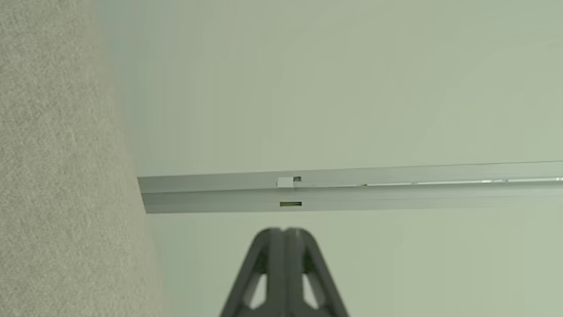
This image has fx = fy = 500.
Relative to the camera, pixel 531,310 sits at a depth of 81.8 centimeters.
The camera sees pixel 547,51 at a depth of 64.0 centimeters.
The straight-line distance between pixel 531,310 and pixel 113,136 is 75.1 centimeters.
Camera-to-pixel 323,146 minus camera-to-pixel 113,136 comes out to 35.5 centimeters.
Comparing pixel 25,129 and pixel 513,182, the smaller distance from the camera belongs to pixel 25,129.
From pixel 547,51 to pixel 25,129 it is 61.1 centimeters.
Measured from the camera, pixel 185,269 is 84.7 centimeters away.
